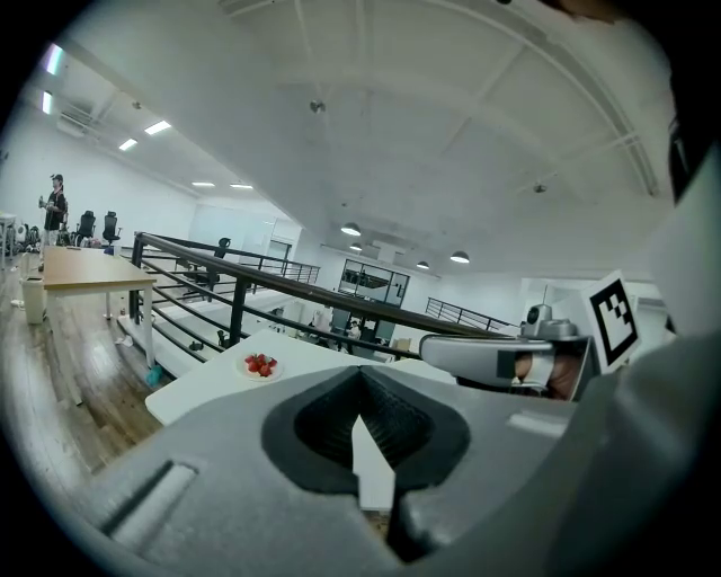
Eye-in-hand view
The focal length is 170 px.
The estimated depth of pixel (491, 357) from the camera is 10cm.
From the look of it, pixel (211, 287) is 224cm from the camera.
The distance between the lens and pixel (286, 284) is 86cm.
The camera sees pixel (286, 203) at a depth of 362cm.
The depth offset of pixel (404, 216) relative to pixel (459, 353) is 504cm.
